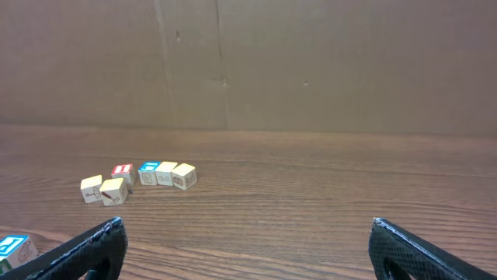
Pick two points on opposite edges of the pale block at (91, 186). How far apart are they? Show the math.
Physical size ≈ 4.1 cm
Edge pixels: (91, 176), (91, 201)
Size in the image = 201 − 176 = 25 px
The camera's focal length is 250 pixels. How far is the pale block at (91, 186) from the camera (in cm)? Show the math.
Depth = focal length × physical size ÷ size in the image = 250 × 4.1 ÷ 25 = 41.0 cm
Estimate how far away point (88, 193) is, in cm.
40.2
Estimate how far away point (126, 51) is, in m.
0.620
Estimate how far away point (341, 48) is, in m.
0.528
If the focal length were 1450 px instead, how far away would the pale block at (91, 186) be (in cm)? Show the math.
Depth = focal length × physical size ÷ size in the image = 1450 × 4.1 ÷ 25 = 237.8 cm
